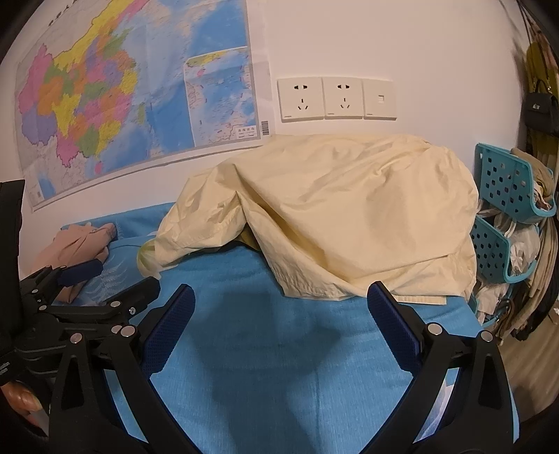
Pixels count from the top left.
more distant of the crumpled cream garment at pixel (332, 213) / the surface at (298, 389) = crumpled cream garment at pixel (332, 213)
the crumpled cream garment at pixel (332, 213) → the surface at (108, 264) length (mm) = 434
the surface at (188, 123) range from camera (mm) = 358
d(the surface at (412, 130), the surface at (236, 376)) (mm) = 534
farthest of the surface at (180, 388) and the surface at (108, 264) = surface at (108, 264)
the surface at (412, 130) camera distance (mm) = 381
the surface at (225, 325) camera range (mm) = 224
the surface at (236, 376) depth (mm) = 176
